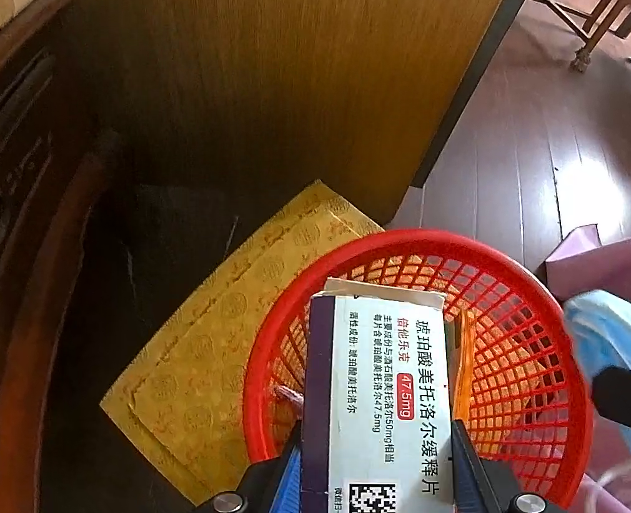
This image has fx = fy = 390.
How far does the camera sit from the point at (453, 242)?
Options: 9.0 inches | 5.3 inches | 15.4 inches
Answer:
9.0 inches
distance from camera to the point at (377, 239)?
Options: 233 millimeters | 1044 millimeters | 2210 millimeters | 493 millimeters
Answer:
233 millimeters
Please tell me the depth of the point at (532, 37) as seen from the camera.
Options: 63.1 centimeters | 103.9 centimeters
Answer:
103.9 centimeters
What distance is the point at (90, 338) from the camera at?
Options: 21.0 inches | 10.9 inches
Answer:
21.0 inches
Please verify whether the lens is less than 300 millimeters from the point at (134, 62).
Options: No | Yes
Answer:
No
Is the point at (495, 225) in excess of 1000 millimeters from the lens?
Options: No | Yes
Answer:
No
